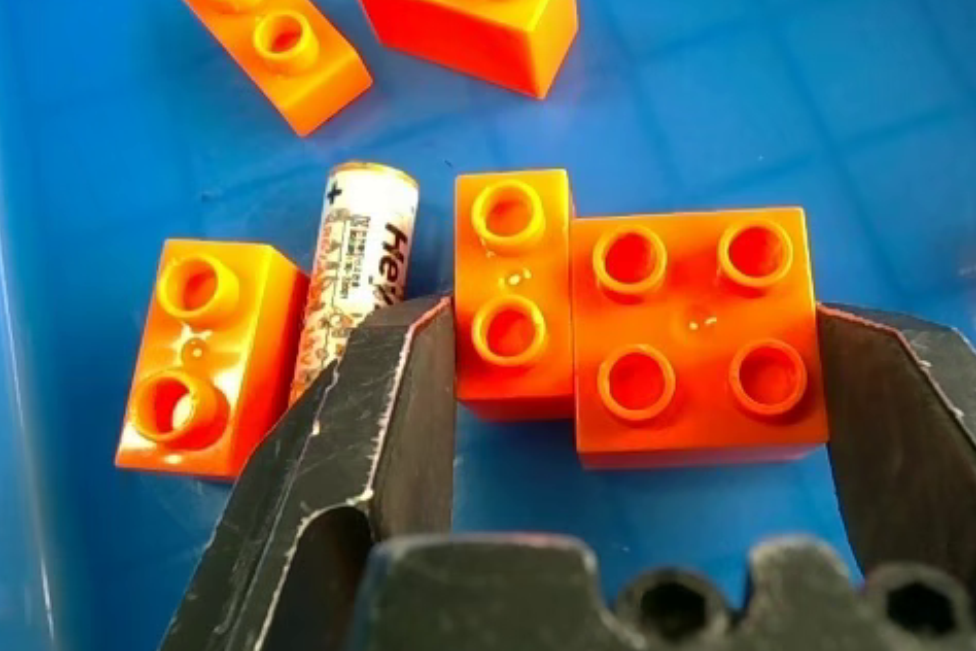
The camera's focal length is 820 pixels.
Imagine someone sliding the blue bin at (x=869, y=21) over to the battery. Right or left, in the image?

left

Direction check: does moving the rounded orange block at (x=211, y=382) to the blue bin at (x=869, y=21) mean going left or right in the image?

right

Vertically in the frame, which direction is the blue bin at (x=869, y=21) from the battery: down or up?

up

